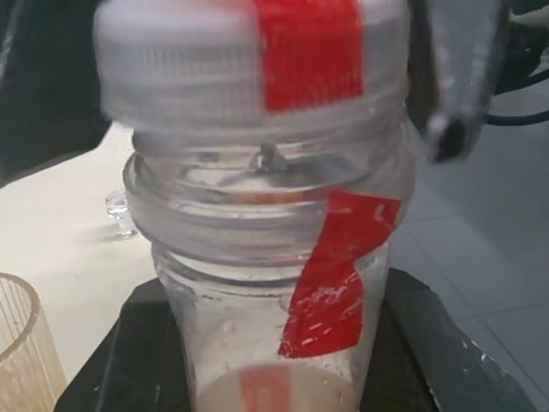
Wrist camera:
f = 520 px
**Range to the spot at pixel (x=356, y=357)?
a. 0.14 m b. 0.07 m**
b.

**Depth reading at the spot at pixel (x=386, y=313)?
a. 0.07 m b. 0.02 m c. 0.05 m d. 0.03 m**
a.

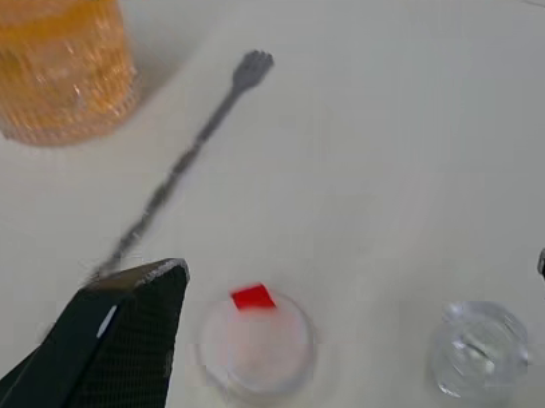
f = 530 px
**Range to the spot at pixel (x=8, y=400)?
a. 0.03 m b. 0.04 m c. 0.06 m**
c.

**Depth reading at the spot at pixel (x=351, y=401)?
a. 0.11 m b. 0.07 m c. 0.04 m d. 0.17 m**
d.

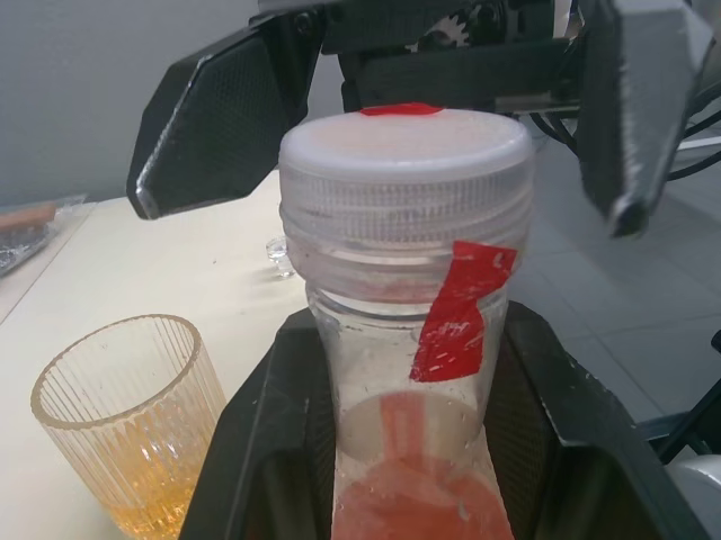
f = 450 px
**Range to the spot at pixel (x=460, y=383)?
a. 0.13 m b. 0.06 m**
b.

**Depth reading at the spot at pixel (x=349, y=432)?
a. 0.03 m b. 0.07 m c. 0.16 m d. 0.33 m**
b.

